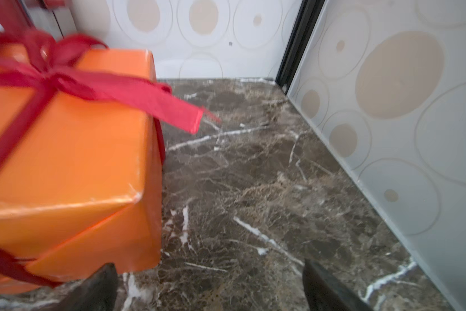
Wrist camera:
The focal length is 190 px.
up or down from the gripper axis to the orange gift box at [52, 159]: up
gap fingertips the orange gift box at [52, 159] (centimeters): 9.9
